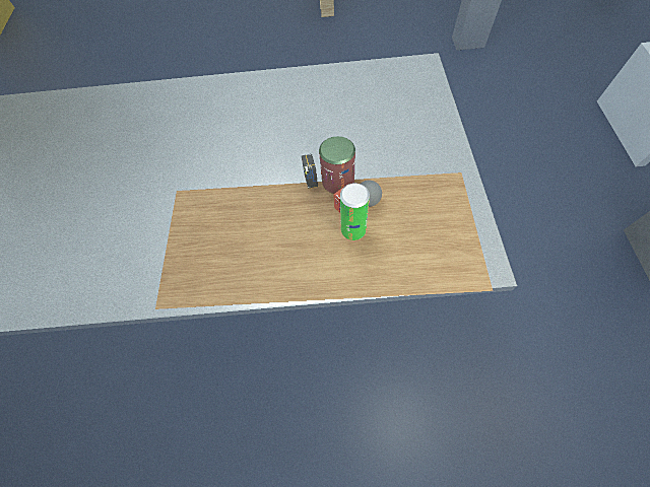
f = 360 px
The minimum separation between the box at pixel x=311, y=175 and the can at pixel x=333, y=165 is 0.010 m.
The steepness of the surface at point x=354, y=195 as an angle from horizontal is 0 deg.
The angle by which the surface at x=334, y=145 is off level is 0 deg.
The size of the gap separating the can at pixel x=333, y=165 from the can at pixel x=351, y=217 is 0.068 m.
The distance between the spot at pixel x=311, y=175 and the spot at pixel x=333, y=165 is 0.076 m.
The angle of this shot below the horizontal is 63 deg.
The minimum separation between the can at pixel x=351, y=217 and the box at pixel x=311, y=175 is 0.112 m.
